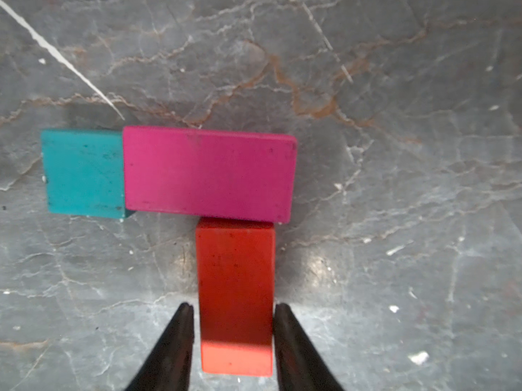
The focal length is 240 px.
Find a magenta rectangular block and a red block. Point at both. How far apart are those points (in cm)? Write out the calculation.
Magenta rectangular block: pixel (192, 171), depth ≈ 8.5 cm
Red block: pixel (236, 245), depth ≈ 8.8 cm
Offset in the image plane ≈ 2.9 cm
Depth offset = 8.8 - 8.5 = 0.3 cm
Distance = sqrt(offset in the image plane^2 + depth offset^2) = sqrt(2.9^2 + 0.3^2) = 2.9 cm
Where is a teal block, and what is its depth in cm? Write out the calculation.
Location: (82, 155)
Edge pixels: (46, 178), (123, 169)
Apparent size = sqrt((123 - 46)^2 + (178 - 169)^2) = 78 px
True size ≈ 3.0 cm
Distance = focal length * true size / apparent size = 240 * 3.0 / 78 = 9.2 cm
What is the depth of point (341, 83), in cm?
9.0
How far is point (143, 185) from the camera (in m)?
0.087
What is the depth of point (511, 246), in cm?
9.8
